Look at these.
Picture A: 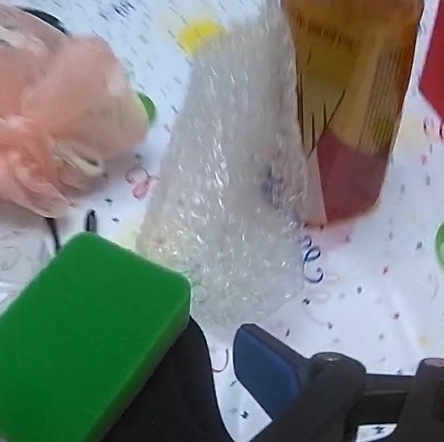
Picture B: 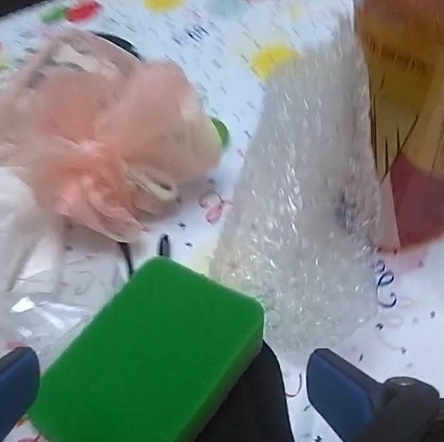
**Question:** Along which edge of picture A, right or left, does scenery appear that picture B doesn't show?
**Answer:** Right

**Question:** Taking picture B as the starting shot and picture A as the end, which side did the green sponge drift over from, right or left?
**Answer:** Right

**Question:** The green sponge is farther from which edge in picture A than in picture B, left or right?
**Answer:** Right

